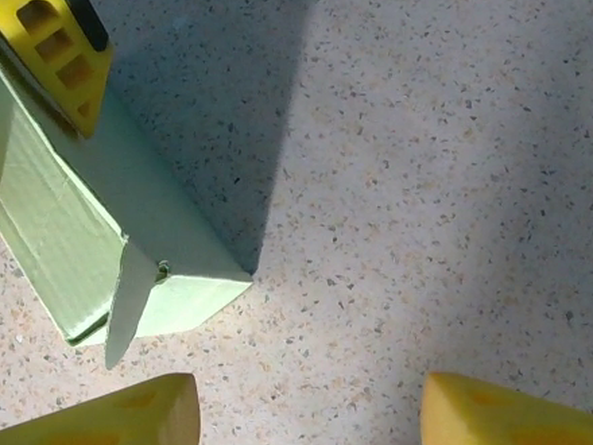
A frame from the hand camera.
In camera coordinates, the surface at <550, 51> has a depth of twenty-six centimetres.
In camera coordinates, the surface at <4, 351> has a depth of twenty-eight centimetres.
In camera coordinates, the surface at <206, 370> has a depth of twenty-six centimetres.
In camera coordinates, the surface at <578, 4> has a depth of twenty-six centimetres.
